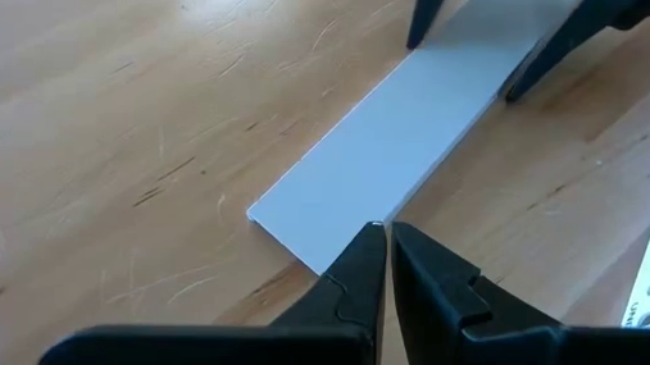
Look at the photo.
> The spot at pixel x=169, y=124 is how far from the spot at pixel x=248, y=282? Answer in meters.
Best guess: 0.101 m.
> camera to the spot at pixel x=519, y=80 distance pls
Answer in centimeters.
About 22.2 cm from the camera.
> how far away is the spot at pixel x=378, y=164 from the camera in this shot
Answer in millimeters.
The spot at pixel x=378, y=164 sits about 205 mm away.
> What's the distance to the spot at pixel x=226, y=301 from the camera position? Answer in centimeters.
About 18.5 cm.
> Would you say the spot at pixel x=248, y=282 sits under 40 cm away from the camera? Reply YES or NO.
YES
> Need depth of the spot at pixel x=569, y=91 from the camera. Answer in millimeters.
225 mm from the camera.
